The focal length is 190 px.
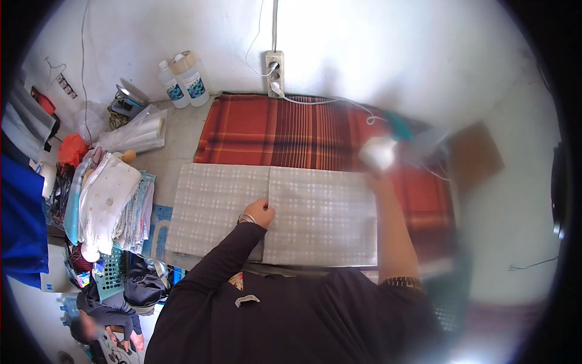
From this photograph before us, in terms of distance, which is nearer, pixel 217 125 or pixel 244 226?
pixel 244 226

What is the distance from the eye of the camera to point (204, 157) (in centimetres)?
57.6

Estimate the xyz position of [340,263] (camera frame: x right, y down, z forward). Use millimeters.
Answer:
(160, 194, 451)

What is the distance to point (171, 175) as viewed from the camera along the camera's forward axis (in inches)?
22.01

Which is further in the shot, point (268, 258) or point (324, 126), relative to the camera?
point (324, 126)

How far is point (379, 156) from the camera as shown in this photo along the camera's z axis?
0.47m

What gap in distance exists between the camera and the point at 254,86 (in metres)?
0.64

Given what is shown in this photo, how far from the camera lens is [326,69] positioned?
0.54 meters

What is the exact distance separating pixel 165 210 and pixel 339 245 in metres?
0.55

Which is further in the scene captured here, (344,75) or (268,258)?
(344,75)

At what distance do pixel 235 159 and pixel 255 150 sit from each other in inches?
2.78

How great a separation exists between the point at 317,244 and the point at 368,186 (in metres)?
0.23

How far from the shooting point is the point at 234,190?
0.52 m

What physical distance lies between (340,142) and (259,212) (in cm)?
36.4

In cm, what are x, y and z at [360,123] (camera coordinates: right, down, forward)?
(30.3, -25.0, 62.6)

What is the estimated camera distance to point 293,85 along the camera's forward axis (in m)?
0.62

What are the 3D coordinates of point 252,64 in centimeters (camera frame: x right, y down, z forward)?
(-9.7, -44.0, 54.0)

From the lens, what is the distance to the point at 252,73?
57.5 cm

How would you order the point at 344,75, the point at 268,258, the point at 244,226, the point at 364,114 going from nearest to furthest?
1. the point at 244,226
2. the point at 268,258
3. the point at 344,75
4. the point at 364,114

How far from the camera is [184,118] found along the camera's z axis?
0.65m

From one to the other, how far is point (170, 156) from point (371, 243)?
722 millimetres

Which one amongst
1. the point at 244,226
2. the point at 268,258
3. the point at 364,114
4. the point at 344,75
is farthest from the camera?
the point at 364,114

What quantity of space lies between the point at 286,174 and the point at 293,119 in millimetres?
220
